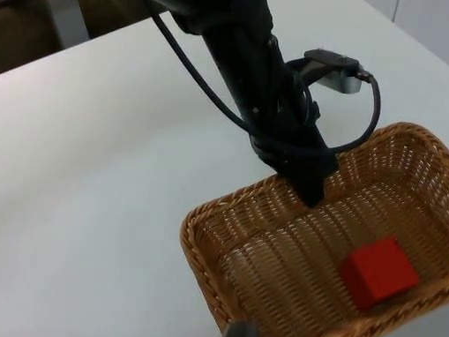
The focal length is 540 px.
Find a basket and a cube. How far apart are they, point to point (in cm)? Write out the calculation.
Basket: at (194, 246), depth ≈ 50.9 cm
Cube: at (378, 271), depth ≈ 50.0 cm
Gap in the image plane ≈ 17.4 cm
Depth gap = 50.9 - 50.0 = 0.9 cm
Straight-line distance = √(gap in the image plane² + depth gap²) = √(17.4² + 0.9²) = 17.4 cm
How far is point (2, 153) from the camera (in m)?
0.67
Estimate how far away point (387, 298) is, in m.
0.50
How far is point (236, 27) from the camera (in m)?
0.41
